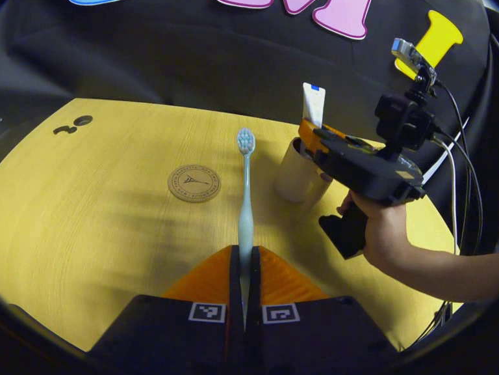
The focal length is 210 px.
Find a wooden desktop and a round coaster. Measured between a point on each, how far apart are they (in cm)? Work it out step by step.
Wooden desktop: at (93, 224), depth ~ 21.8 cm
Round coaster: at (193, 183), depth ~ 33.8 cm
Offset in the image plane ~ 13.9 cm
Depth offset = 33.8 - 21.8 = 12.0 cm
Total distance = sqrt(offset in the image plane**2 + depth offset**2) = sqrt(13.9**2 + 12.0**2) = 18.4 cm
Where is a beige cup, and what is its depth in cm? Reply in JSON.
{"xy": [294, 172], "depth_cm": 31.9}
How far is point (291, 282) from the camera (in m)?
0.086
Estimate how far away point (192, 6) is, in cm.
31.0
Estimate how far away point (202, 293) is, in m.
0.074
